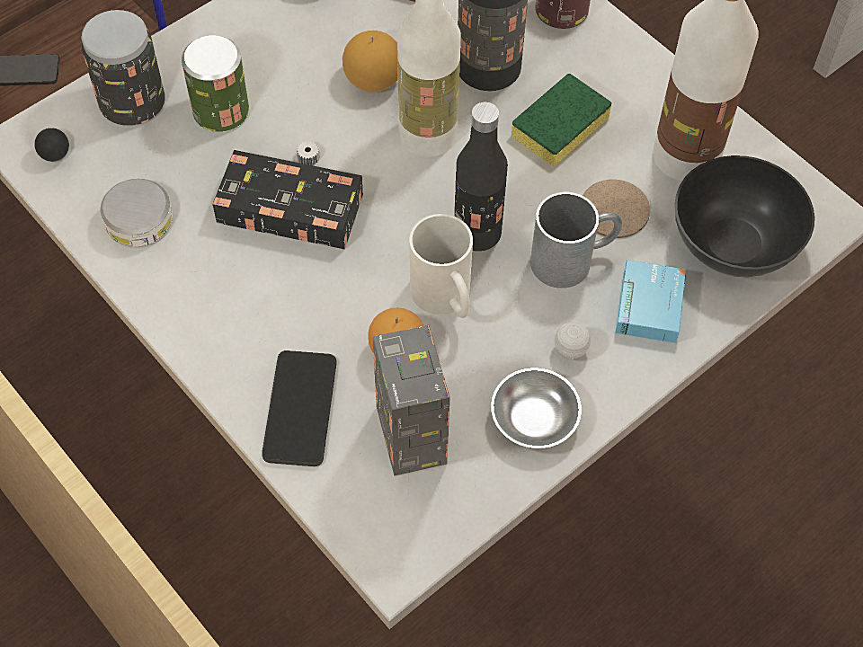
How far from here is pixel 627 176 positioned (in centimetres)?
179.1

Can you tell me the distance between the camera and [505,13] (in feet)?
5.703

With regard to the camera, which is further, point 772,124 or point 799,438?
point 772,124

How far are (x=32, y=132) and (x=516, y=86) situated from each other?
0.639 meters

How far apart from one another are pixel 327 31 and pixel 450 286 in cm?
48.5

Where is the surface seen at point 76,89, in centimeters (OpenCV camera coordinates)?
(-47.2, -31.2, 185.7)

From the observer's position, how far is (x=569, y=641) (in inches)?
90.79

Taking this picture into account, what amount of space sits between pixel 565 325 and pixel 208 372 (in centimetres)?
42.3

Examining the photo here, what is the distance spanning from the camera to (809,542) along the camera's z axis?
240.0 centimetres

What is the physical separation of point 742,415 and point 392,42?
1077mm

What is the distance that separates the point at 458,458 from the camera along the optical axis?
1.584 meters

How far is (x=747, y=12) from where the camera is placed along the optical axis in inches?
62.02

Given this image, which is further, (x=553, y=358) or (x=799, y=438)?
(x=799, y=438)

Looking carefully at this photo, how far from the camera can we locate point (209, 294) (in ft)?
5.558

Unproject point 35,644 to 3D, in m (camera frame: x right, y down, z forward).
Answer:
(-0.651, 0.528, 2.295)

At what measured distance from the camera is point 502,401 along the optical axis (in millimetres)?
1610
